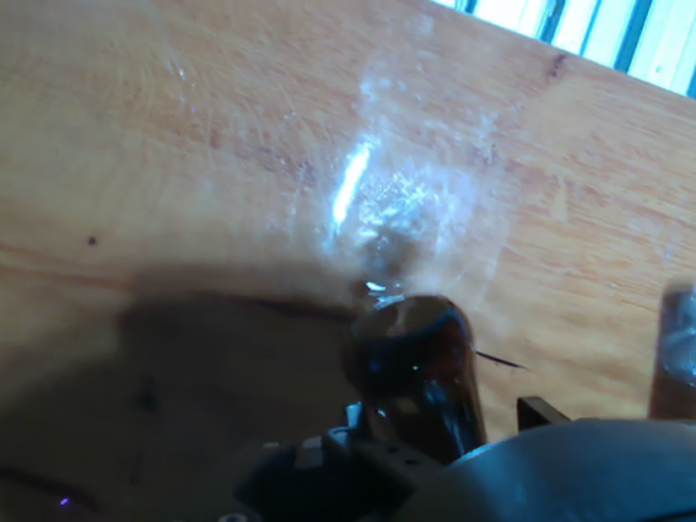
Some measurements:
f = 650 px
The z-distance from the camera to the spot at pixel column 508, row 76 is 13.7in.
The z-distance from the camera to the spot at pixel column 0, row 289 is 12.9in.
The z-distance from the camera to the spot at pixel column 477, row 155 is 13.7in.
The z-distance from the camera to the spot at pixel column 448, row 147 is 13.6in.
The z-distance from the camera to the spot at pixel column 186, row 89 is 13.1in.
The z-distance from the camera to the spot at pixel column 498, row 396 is 13.9in.
